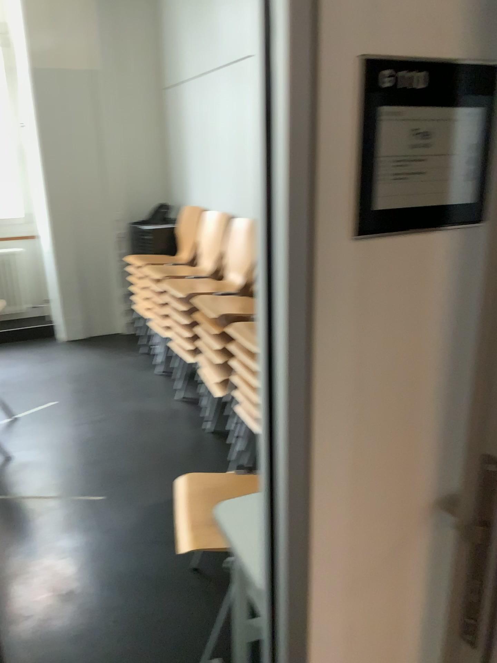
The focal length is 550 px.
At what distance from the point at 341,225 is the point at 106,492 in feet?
7.88

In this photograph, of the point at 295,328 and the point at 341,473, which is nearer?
the point at 295,328

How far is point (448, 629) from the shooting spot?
86 centimetres

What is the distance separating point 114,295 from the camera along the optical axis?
2334mm

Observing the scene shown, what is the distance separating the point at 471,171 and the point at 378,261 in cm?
18

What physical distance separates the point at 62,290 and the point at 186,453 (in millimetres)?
1021

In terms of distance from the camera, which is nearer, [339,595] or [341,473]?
[341,473]

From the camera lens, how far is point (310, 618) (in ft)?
2.83

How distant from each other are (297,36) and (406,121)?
0.17 meters

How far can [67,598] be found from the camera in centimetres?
211

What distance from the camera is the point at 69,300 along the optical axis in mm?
2180

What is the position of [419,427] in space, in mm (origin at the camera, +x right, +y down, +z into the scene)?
(261, 156, 837)

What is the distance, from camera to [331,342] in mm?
757

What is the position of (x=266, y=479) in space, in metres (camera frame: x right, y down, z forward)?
(0.05, 0.37, 1.32)

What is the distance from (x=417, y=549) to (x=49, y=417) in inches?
74.2

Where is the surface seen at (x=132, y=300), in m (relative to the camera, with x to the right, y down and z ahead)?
(-0.49, -0.10, 2.33)

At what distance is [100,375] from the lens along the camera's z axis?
231cm

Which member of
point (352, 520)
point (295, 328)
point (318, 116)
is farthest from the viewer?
point (352, 520)

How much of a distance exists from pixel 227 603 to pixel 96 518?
839mm

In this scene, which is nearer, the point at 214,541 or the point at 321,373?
the point at 321,373

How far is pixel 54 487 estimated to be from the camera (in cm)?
279

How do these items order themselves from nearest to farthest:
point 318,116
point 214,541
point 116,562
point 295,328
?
point 318,116
point 295,328
point 214,541
point 116,562

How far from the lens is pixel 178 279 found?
228cm
